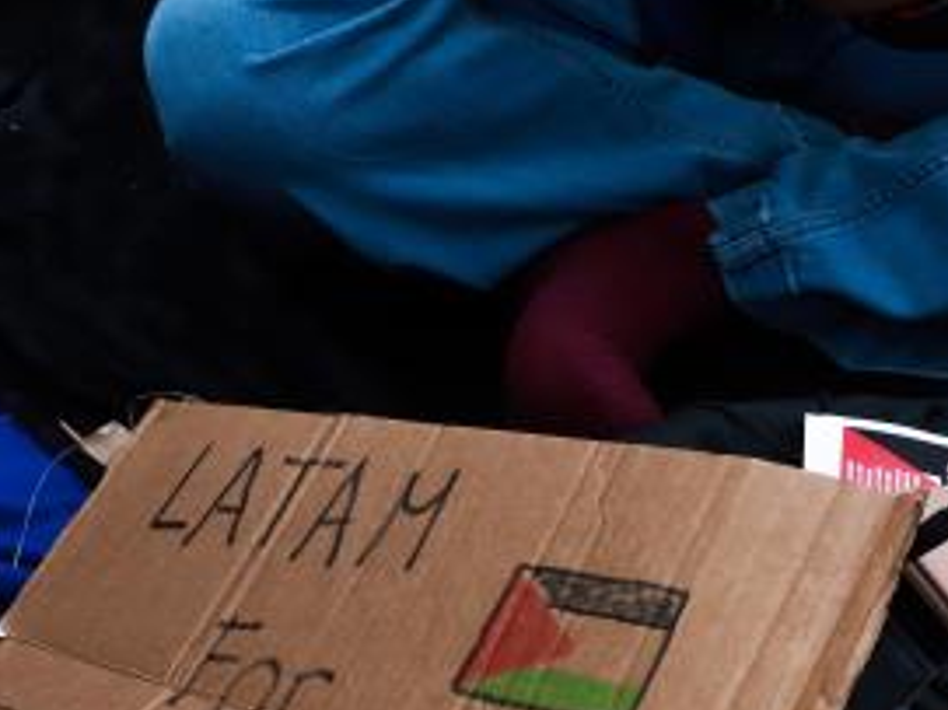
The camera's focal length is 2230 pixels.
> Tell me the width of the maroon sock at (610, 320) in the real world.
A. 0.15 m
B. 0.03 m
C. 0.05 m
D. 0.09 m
D
